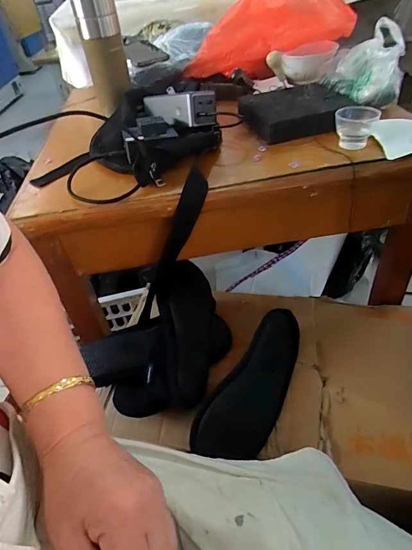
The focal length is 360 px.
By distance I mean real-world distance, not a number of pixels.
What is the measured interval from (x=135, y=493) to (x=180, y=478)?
0.092 metres

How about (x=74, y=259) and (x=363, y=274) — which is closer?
(x=74, y=259)

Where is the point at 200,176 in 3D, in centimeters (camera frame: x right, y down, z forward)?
(-0.7, -13.0, 47.4)

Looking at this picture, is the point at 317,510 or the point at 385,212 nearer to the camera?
the point at 317,510

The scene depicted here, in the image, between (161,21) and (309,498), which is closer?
(309,498)

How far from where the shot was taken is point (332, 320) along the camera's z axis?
0.631m

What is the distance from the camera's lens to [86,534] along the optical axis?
237mm

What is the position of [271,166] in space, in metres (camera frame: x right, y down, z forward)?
(0.089, -0.147, 0.483)

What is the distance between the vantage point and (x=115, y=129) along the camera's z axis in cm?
59.2

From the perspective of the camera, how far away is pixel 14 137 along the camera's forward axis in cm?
201.7

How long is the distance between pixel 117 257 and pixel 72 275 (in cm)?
7.4

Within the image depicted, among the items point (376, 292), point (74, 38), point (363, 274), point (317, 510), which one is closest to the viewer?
point (317, 510)

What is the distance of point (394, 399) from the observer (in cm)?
51.9

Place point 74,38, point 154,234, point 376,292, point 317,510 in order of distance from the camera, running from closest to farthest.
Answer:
point 317,510 < point 154,234 < point 376,292 < point 74,38

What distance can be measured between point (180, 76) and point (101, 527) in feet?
2.544

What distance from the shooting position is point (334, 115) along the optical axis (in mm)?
501

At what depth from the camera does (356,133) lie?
49.7 centimetres

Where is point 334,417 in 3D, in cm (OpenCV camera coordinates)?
(18.3, 20.3, 50.9)

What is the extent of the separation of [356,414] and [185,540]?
0.318 meters

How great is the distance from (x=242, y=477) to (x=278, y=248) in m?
0.795

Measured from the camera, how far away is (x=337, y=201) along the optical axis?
487 millimetres

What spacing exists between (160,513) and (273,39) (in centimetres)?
77.8

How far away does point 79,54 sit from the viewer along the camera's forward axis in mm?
835
